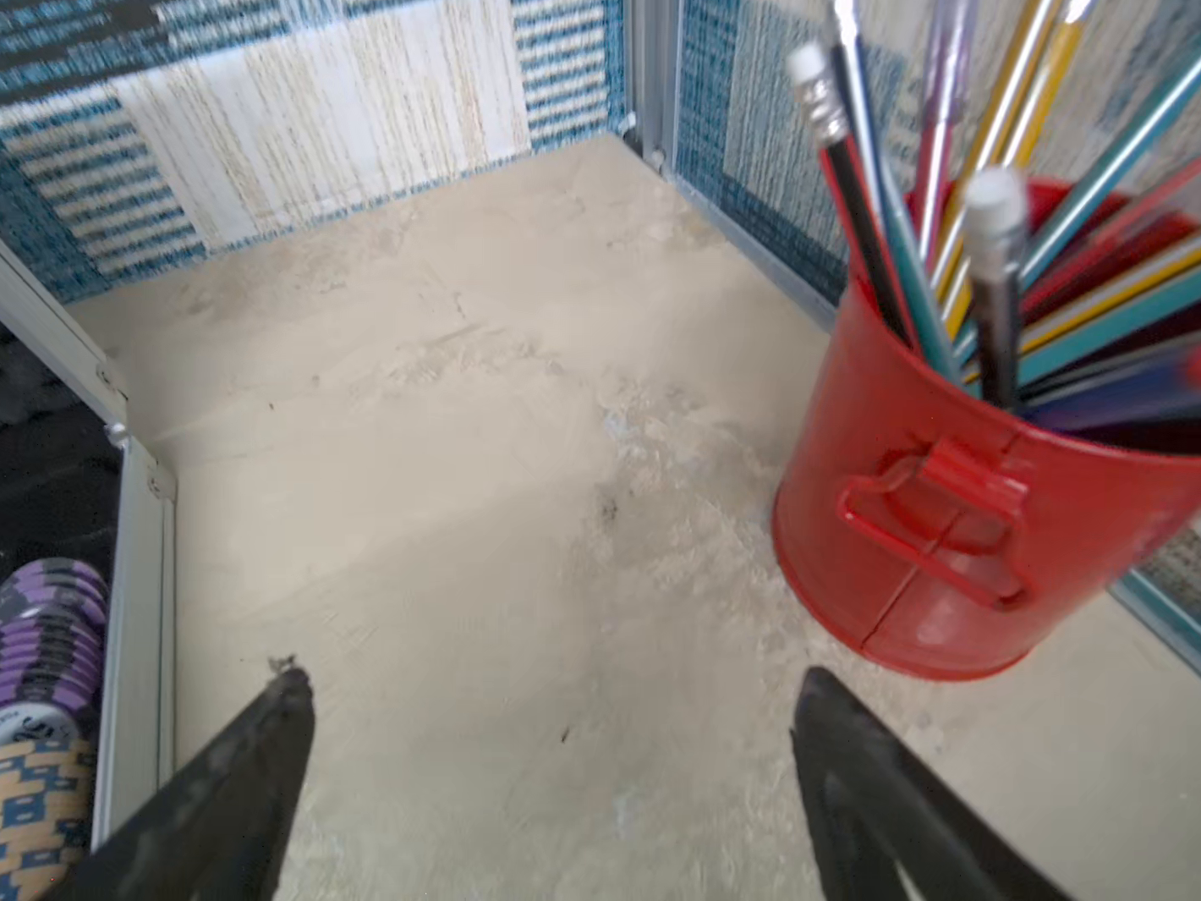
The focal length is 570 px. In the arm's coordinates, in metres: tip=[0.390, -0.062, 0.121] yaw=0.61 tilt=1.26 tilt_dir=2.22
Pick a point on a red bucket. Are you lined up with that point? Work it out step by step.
Red bucket: at (938, 519)
Spot straight below the gripper: (600, 848)
Error right in the image ~ 0.089 m
Error up in the image ~ 0.047 m
Image right, in the arm's axes = (cos(yaw), sin(yaw)) = (cos(0.61), sin(0.61)) = (0.820, 0.573)
Image up, in the arm's axes = (-sin(yaw), cos(yaw)) = (-0.573, 0.820)
Move = error right * image right + error up * image up = 0.089 * (0.820, 0.573) + 0.047 * (-0.573, 0.820) = (0.046, 0.090) m
Target = tip + move = (0.390, -0.062) + (0.046, 0.090) = (0.436, 0.028) m
Distance to move = sqrt(0.046**2 + 0.090**2) = 0.101 m
Lined up (within 0.02 m)? 0.101 >= 0.02, so no
